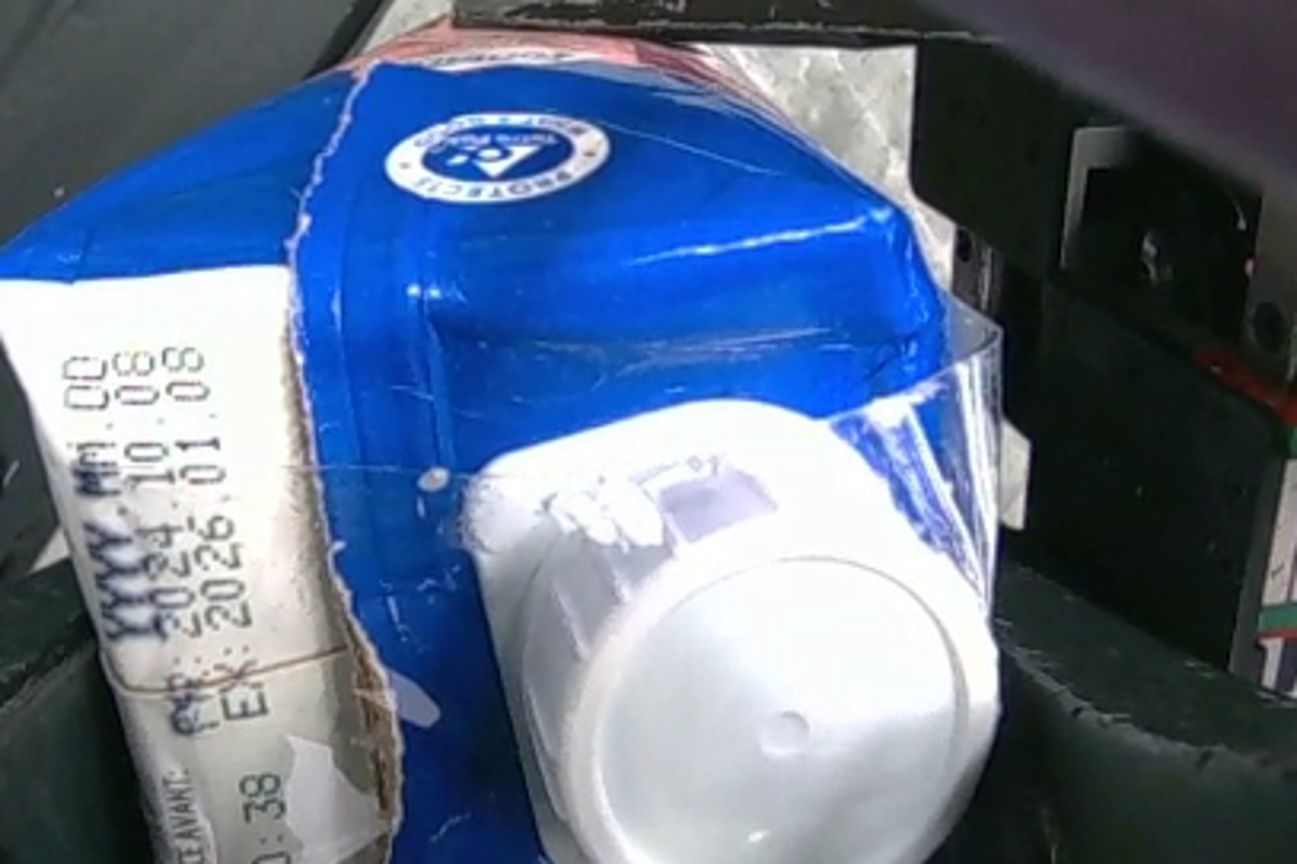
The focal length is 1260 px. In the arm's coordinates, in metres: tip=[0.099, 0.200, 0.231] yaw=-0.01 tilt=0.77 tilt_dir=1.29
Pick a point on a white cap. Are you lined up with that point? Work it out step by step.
White cap: pixel (756, 687)
Going straight down, the gripper lands at: (399, 265)
Error right in the picture ≈ -0.006 m (measured parallel to the ground, though from here the point appears right of the landing spot)
Error up in the picture ≈ 0.009 m (measured parallel to the ground, though from here the point appears below the landing spot)
Picture right, in the arm's axes = (cos(yaw), sin(yaw)) = (cos(-0.01), sin(-0.01)) = (1.000, -0.010)
Picture up, in the arm's axes = (-sin(yaw), cos(yaw)) = (0.010, 1.000)
Move = error right × picture right + error up × picture up = -0.006 × (1.000, -0.010) + 0.009 × (0.010, 1.000) = (-0.006, 0.009) m
Goal = tip + move = (0.099, 0.200) + (-0.006, 0.009) = (0.093, 0.209) m
Length of the move = √((-0.006)² + 0.009²) = 0.011 m
Lined up (within 0.02 m)? 0.011 < 0.02, so yes
